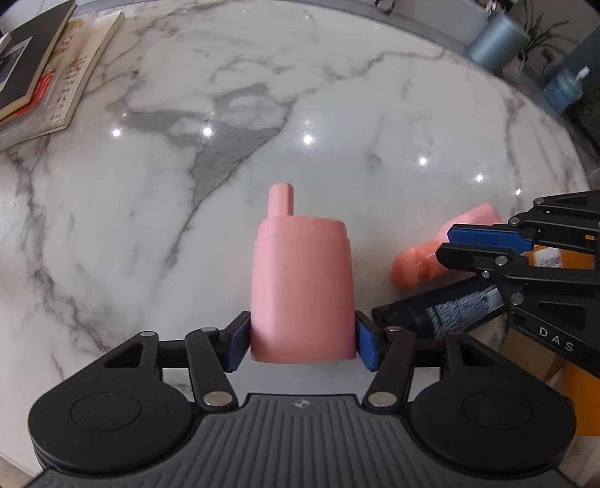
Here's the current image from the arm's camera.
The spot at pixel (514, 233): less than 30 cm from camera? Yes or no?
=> Yes
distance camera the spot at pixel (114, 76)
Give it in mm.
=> 193 mm
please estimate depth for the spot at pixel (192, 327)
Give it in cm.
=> 16.2 cm
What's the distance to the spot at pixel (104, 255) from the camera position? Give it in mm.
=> 159 mm
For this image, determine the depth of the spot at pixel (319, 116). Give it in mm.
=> 223 mm
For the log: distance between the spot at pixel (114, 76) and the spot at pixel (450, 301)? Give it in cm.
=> 35.8 cm
